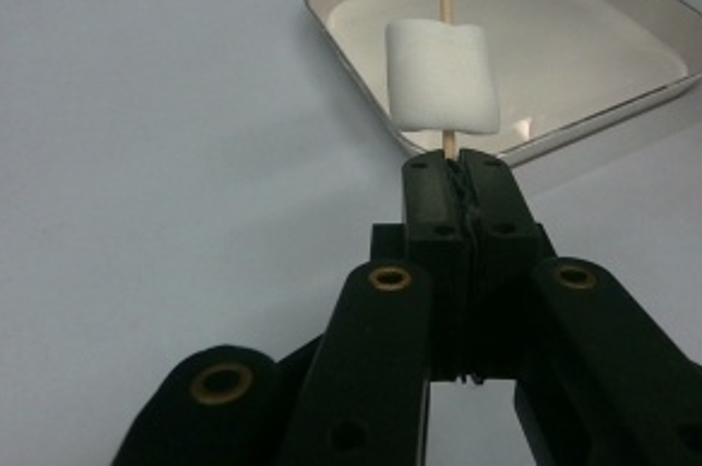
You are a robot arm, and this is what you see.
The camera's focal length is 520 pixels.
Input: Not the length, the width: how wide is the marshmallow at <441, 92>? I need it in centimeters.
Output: 2.7 centimeters
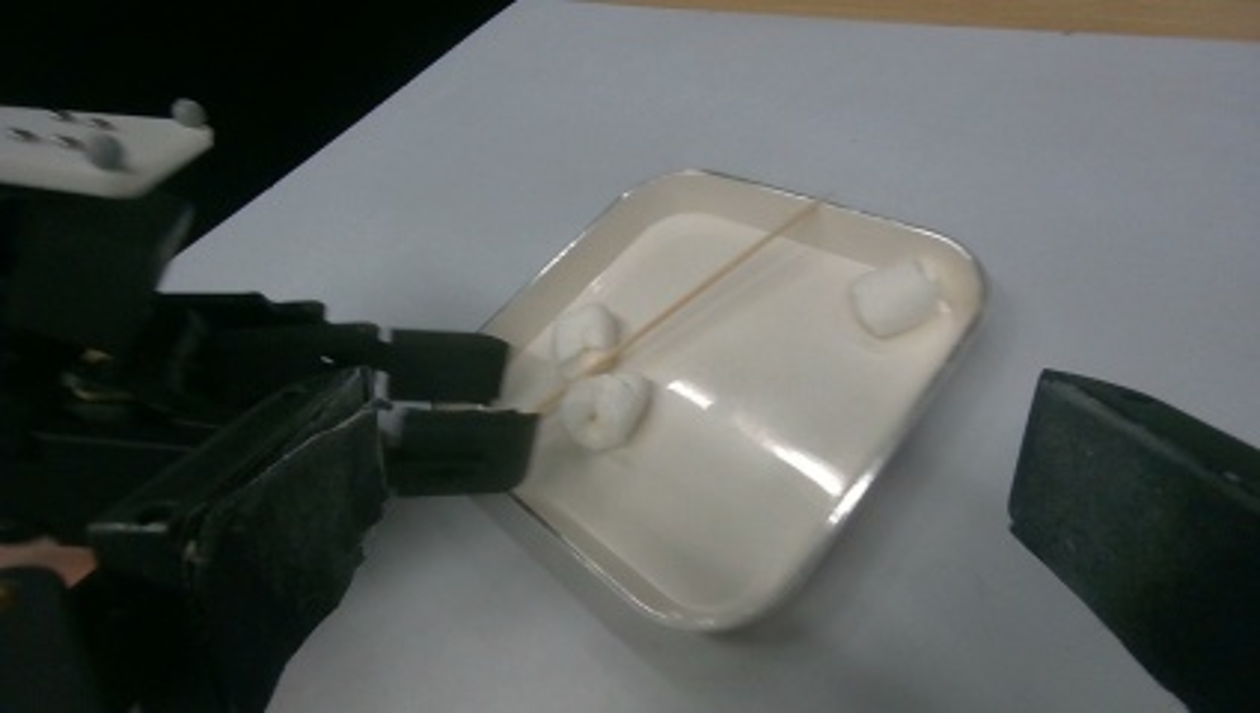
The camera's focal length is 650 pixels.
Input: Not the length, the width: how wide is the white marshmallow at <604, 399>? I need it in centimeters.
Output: 2.9 centimeters
